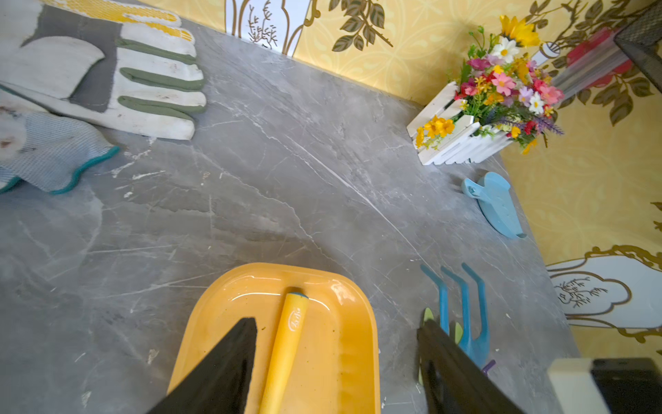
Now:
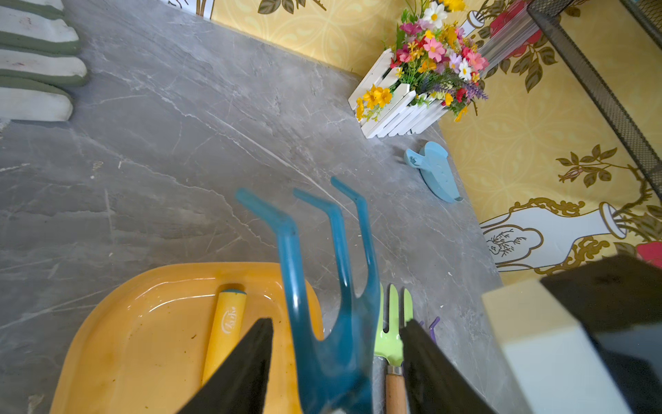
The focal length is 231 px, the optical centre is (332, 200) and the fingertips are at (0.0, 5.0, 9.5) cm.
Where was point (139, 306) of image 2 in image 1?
[228, 294]
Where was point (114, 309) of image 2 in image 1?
[215, 293]
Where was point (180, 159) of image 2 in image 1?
[263, 174]
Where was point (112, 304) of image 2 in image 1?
[216, 288]
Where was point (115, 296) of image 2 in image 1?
[218, 282]
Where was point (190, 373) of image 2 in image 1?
[259, 360]
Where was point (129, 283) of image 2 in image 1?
[228, 273]
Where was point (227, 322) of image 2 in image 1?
[293, 321]
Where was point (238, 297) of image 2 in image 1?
[303, 301]
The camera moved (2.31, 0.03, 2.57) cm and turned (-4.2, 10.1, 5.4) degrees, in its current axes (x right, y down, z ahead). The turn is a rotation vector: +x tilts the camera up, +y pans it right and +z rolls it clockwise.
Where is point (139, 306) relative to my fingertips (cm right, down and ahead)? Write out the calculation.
Match in image 1: (228, 294)
Lens distortion: small
Without the rotation = (228, 294) rotated by (4.2, -10.1, -5.4) degrees = (188, 295)
Disparity in x = 188 - 139 = 49 px
Pixels from centre = 188 - 332 = -144 px
Depth = (focal length × move right - pixels from centre × move ahead) / disparity = (231 × 2.31 - (-144) × 2.57) / 49 = (533.61 - (-370.08)) / 49 = 903.69 / 49 = 18.4 cm
Right of the camera ≈ -15.4 cm
Down from the camera ≈ 7.9 cm
From the fingertips = (right, down, depth) - fingertips = (-15.4, 7.9, 18.4) - (0.0, 5.0, 9.5) = (-15.4, 2.9, 8.9) cm
Is that point where the fingertips would close? no
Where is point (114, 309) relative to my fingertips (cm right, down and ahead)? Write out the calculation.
Match in image 1: (215, 293)
Lens distortion: small
Without the rotation = (215, 293) rotated by (4.2, -10.1, -5.4) degrees = (173, 296)
Disparity in x = 173 - 114 = 59 px
Pixels from centre = 173 - 332 = -159 px
Depth = (focal length × move right - pixels from centre × move ahead) / disparity = (231 × 2.31 - (-159) × 2.57) / 59 = (533.61 - (-408.63)) / 59 = 942.24 / 59 = 16.0 cm
Right of the camera ≈ -15.1 cm
Down from the camera ≈ 7.1 cm
From the fingertips = (right, down, depth) - fingertips = (-15.1, 7.1, 16.0) - (0.0, 5.0, 9.5) = (-15.1, 2.1, 6.5) cm
Is that point where the fingertips would close? no
